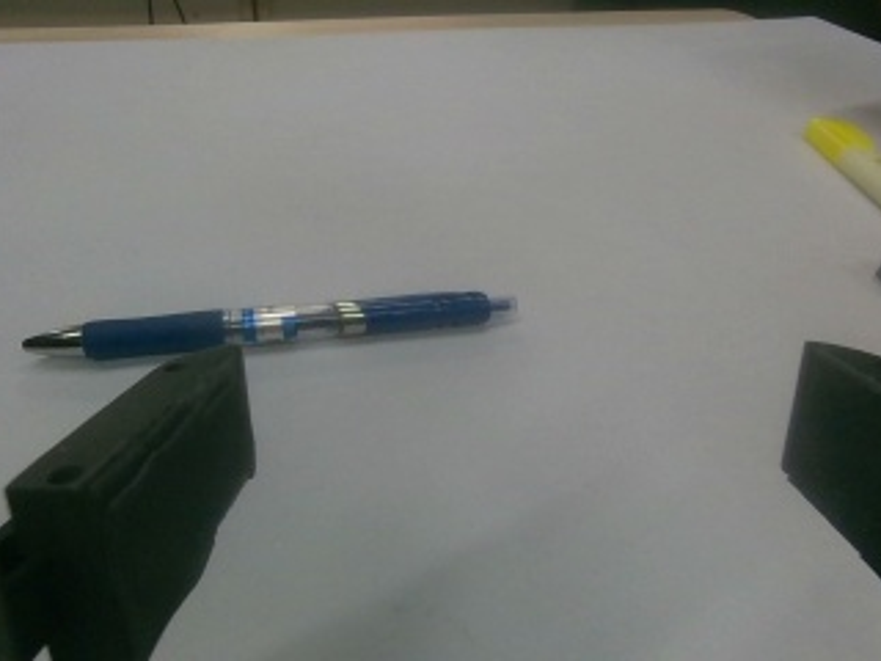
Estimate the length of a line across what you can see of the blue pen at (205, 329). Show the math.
True size ~ 15.1 cm
Endpoints: (26, 346), (514, 302)
Apparent size = sqrt((514 - 26)**2 + (346 - 302)**2) = 490 px
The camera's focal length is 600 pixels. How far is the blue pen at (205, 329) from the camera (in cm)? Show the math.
Distance from the camera = focal length * true size / apparent size = 600 * 15.1 / 490 = 18.5 cm
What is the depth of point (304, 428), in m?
0.171
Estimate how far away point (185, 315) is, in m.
0.184
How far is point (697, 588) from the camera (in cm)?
15.0
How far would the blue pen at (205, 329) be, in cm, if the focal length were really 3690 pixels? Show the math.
Distance from the camera = focal length * true size / apparent size = 3690 * 15.1 / 490 = 113.7 cm
